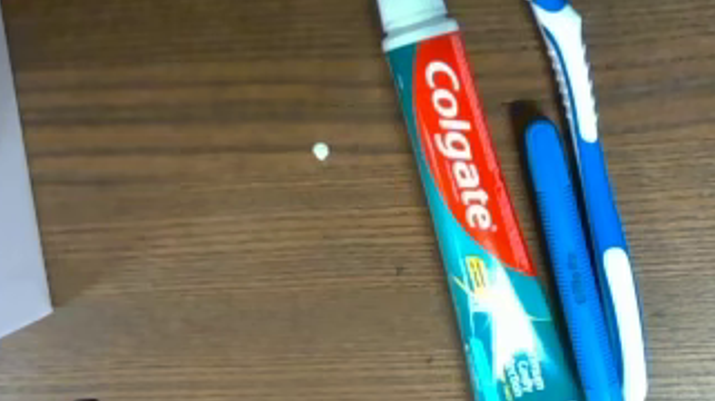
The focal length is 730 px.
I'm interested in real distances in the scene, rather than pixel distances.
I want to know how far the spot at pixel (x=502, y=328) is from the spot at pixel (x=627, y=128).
6.8 cm
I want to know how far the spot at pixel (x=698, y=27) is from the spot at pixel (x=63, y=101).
19.4 cm
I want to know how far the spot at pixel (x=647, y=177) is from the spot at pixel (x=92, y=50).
17.4 cm
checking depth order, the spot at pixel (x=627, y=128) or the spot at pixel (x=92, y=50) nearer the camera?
the spot at pixel (x=627, y=128)
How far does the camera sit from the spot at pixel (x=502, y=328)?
20.5 cm
